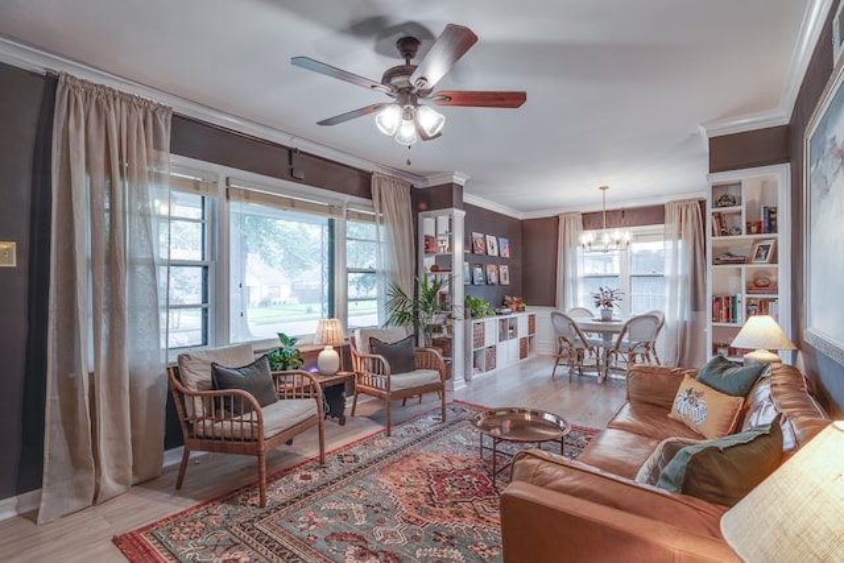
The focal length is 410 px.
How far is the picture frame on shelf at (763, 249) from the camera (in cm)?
329.9
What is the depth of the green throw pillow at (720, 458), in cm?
117.0
